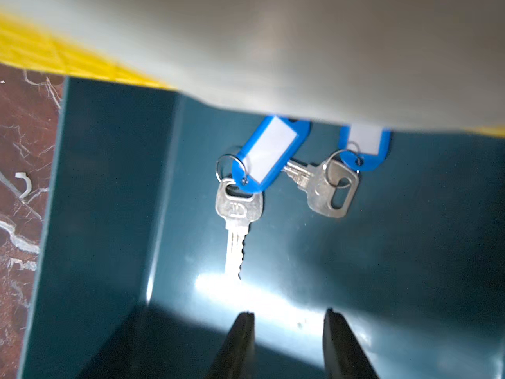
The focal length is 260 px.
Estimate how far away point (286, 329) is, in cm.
13.5
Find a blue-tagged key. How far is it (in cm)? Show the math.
Position in the image: (279, 135)
Endpoints: (251, 137), (285, 163)
Size in the image = √((285 - 251)² + (163 - 137)²) = 43 px
Real size ≈ 2.3 cm
Depth = focal length · real size / size in the image = 260 · 2.3 / 43 = 13.9 cm
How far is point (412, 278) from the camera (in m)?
0.122
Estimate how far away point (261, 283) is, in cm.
13.8
